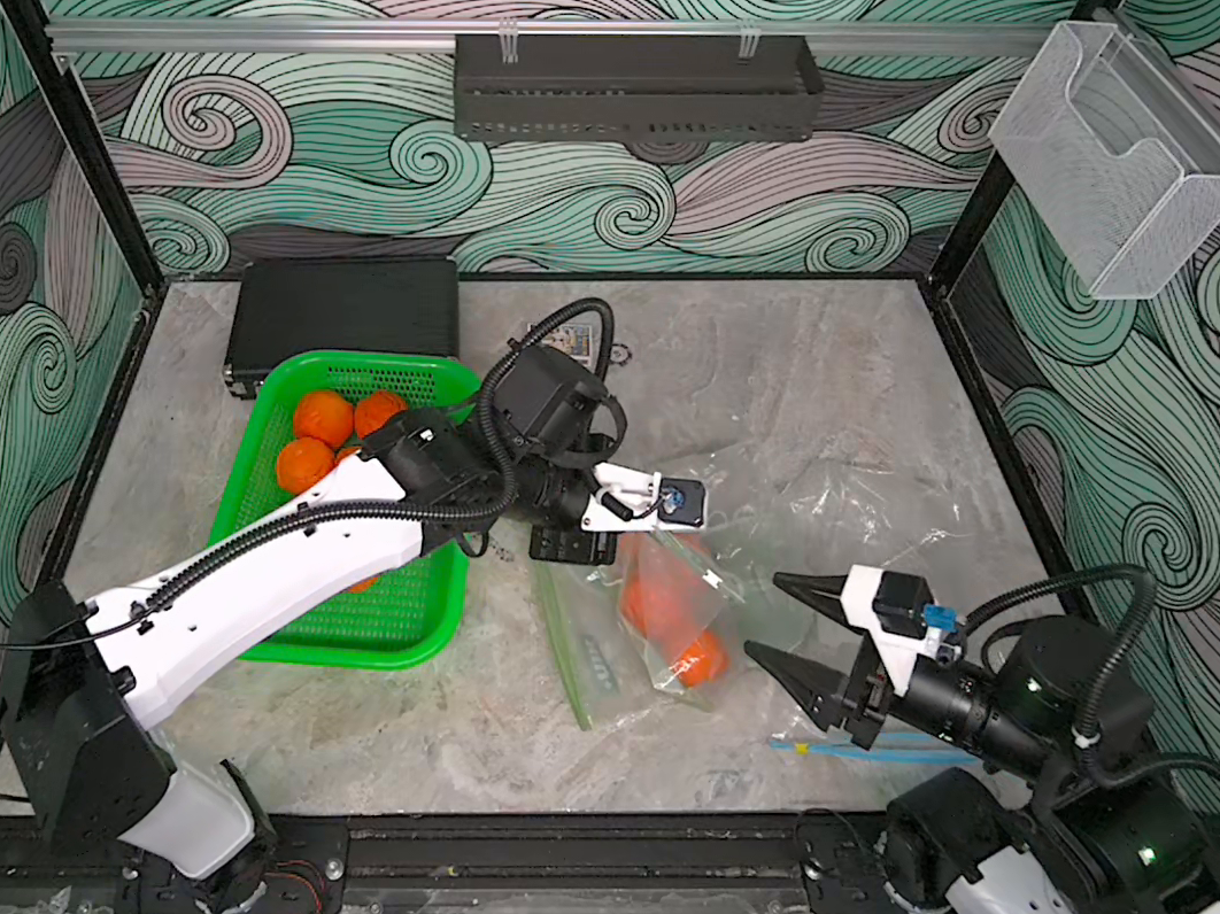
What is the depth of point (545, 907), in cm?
73.8
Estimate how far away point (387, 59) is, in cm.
101.2
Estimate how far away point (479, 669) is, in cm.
87.0
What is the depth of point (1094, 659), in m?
0.496
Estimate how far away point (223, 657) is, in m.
0.453
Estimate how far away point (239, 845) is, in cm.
63.0
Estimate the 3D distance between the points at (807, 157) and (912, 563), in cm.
53.2
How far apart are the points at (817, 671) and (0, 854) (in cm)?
73.6
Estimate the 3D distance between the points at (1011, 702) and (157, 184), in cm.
111.6
